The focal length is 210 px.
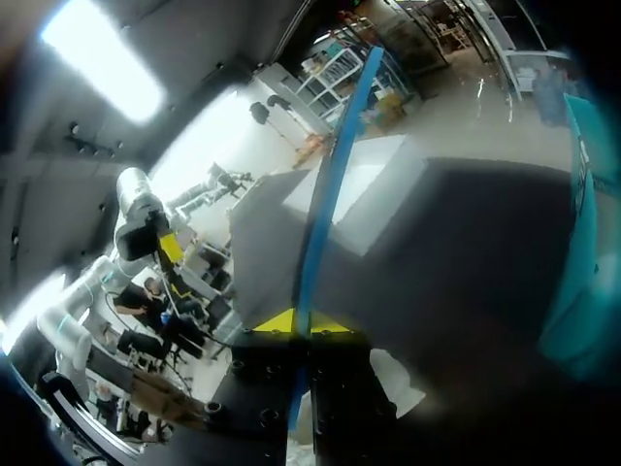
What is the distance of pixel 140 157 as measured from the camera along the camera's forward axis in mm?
3010

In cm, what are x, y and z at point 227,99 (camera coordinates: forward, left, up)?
(361.2, 170.6, 302.5)

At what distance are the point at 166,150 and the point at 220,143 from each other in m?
1.236

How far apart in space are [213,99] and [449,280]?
496.5 cm

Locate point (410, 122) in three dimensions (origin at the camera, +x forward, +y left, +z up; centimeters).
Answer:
(231.9, -152.5, 160.6)

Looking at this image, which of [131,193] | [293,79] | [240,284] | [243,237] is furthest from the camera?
[293,79]

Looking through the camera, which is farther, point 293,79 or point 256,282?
point 293,79

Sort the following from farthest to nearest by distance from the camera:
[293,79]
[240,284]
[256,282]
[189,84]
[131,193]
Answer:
[293,79], [189,84], [240,284], [256,282], [131,193]

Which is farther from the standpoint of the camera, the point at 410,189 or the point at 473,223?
the point at 410,189

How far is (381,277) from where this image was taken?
13.42 inches

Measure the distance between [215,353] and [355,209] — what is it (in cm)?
246.9

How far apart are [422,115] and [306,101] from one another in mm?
3044

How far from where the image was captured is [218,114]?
3.631m

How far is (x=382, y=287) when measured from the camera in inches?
12.78

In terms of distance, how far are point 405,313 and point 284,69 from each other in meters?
5.584

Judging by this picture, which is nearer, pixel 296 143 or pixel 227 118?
pixel 227 118

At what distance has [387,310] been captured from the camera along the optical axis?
290 mm

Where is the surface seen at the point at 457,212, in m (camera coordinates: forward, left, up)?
(0.289, -0.273, 0.041)

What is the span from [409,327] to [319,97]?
5.108 meters

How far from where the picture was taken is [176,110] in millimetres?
3181

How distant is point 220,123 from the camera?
12.174ft

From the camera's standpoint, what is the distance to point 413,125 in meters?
2.218

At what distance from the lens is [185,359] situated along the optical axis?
8.341ft
